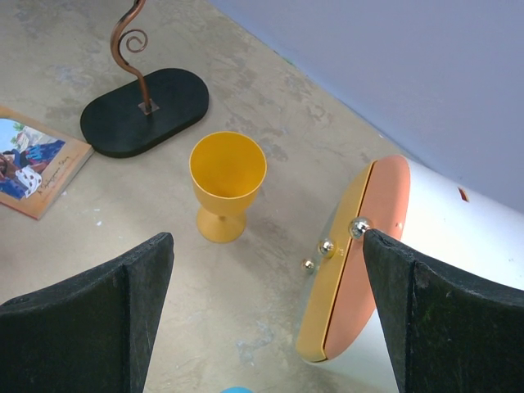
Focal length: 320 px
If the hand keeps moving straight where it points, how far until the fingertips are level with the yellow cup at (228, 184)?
20.2cm.
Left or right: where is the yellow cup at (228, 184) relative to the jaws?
Left.
